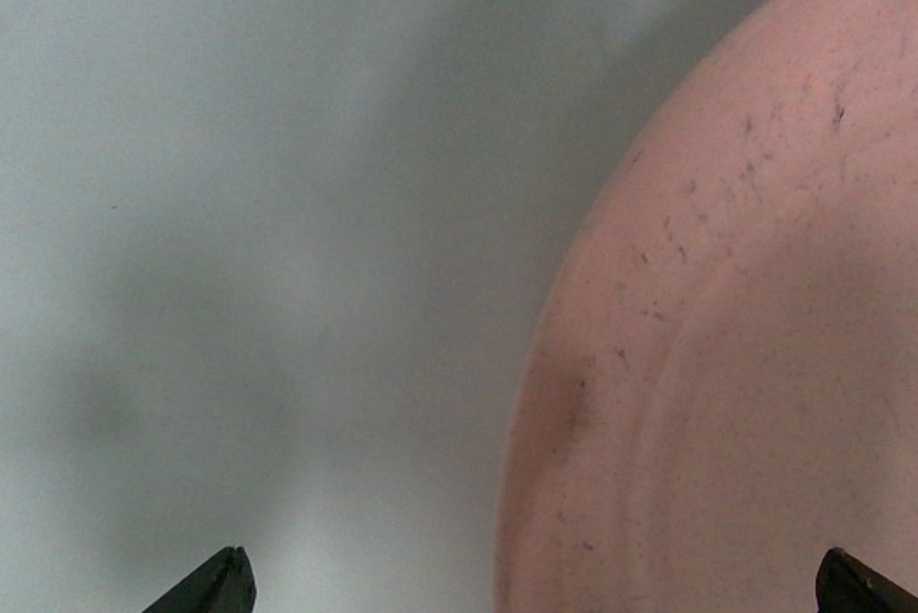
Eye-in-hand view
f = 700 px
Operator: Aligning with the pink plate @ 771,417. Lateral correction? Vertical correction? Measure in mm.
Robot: Right: 53 mm and up: 0 mm
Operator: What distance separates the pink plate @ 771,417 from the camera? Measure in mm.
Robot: 135 mm
